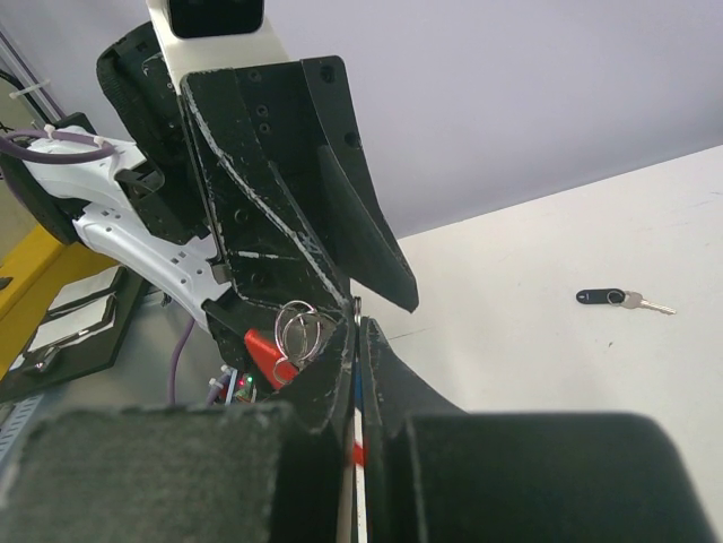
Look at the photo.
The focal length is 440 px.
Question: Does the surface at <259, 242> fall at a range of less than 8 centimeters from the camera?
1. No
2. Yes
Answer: 1.

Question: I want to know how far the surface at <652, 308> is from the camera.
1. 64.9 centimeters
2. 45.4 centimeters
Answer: 2.

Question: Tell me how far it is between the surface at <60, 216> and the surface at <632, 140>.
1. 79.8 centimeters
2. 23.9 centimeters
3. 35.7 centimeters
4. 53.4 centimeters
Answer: 1.

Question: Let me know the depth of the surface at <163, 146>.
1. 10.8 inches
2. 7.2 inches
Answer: 1.

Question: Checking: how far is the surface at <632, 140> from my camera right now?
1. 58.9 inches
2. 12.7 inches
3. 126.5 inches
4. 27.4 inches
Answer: 4.

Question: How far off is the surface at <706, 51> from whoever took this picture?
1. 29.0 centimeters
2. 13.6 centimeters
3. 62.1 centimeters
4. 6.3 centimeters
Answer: 3.

